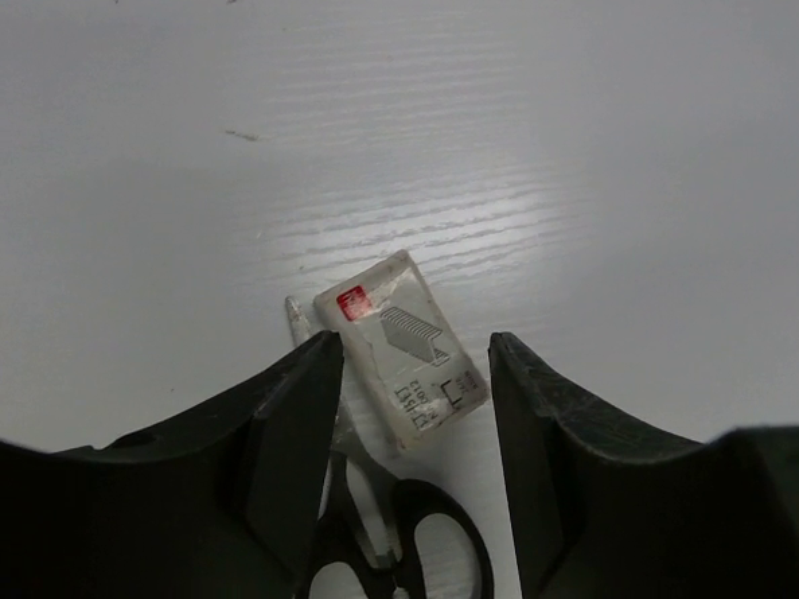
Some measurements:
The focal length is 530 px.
Figure out the distance from the fingertips to the scissors seen at (405, 501). Give it in inches. Digits only. Answer: 2.0
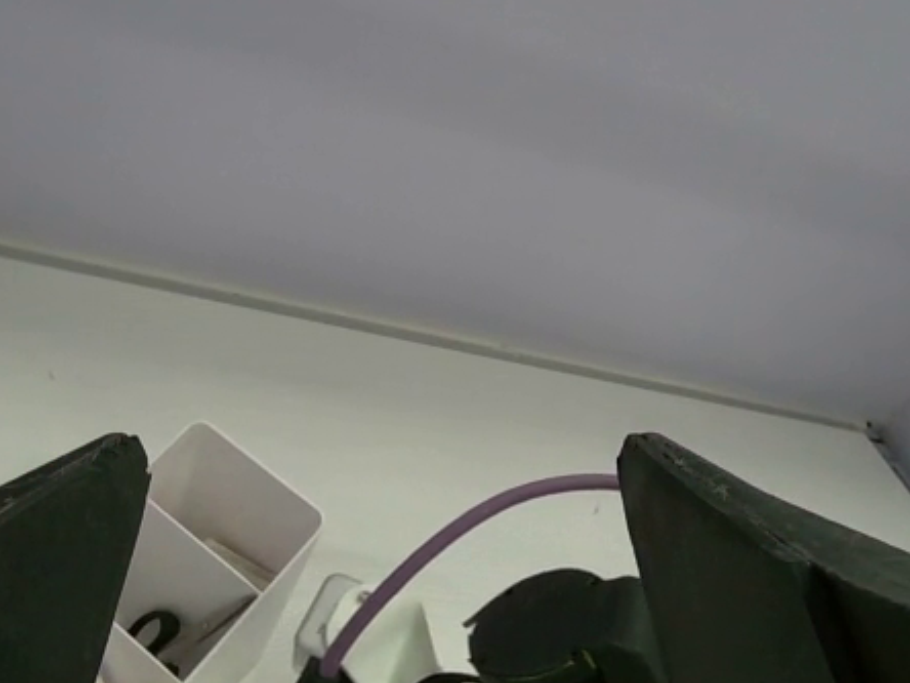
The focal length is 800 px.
Figure out the distance from the fingertips to the box seen at (216, 497). Give it in inches. Digits only. Answer: 12.9
